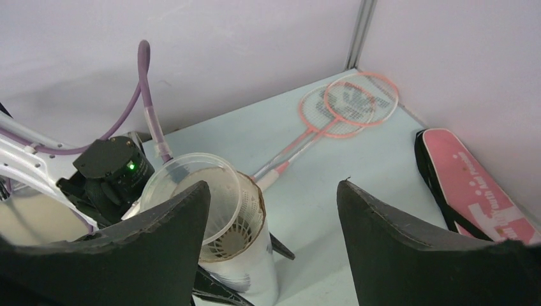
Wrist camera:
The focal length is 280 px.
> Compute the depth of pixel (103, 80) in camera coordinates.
Roughly 60.3 cm
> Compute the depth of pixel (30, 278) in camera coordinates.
Roughly 4.6 cm
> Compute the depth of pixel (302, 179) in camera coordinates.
Roughly 65.5 cm
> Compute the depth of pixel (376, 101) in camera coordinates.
Roughly 81.6 cm
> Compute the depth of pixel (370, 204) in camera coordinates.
Roughly 10.5 cm
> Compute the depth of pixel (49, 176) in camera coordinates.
Roughly 33.8 cm
